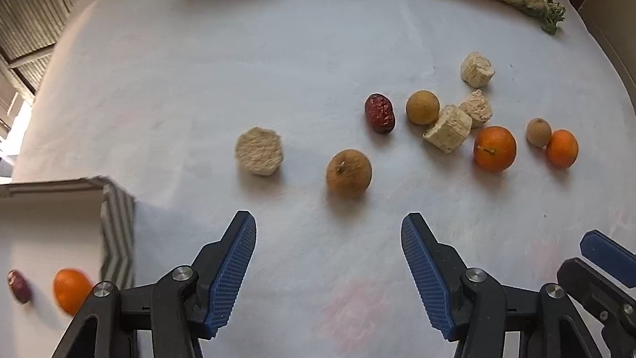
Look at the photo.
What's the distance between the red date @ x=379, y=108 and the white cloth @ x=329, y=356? distance from the red date @ x=379, y=108 to the white cloth @ x=329, y=356 is roughly 0.154 m
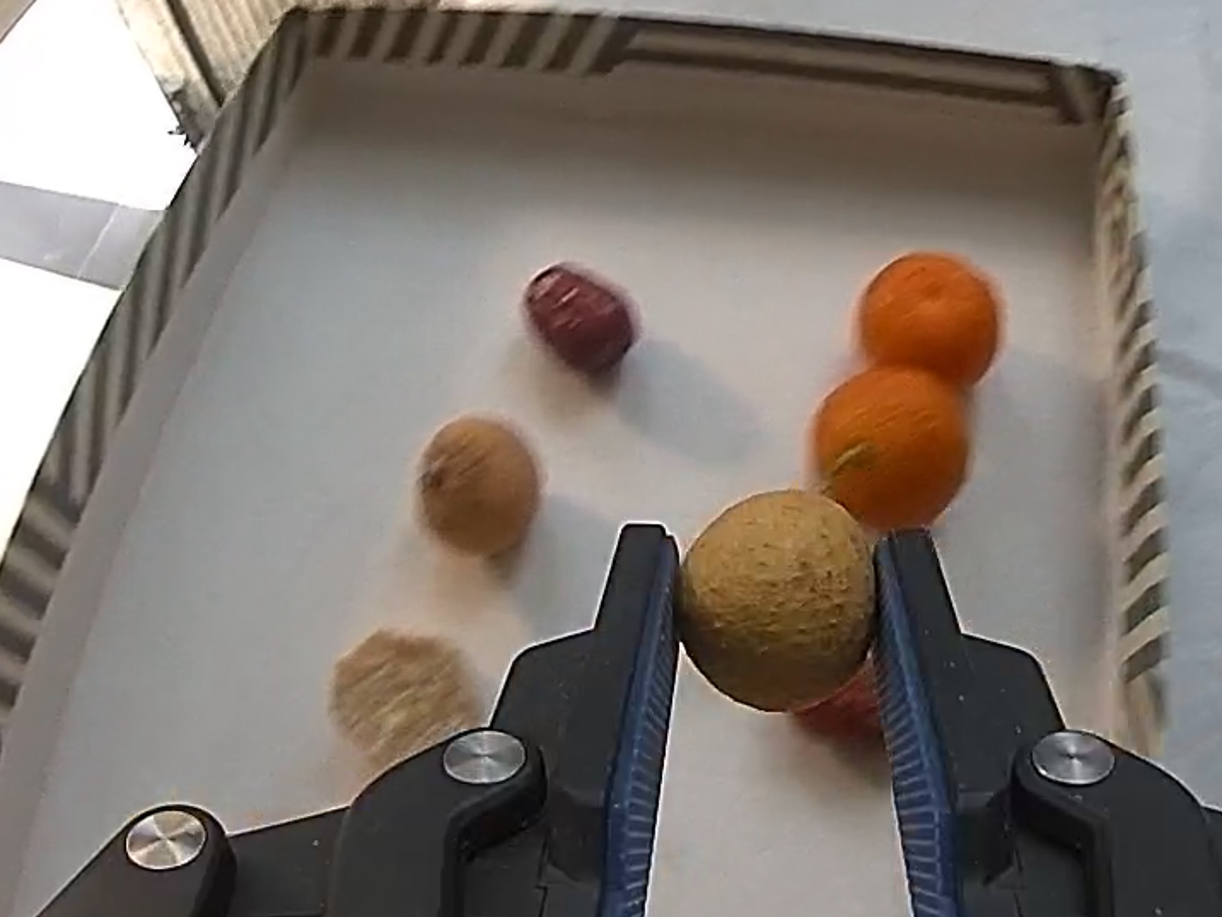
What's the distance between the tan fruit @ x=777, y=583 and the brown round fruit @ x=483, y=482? distance from the tan fruit @ x=777, y=583 to the brown round fruit @ x=483, y=482 is roughly 0.105 m
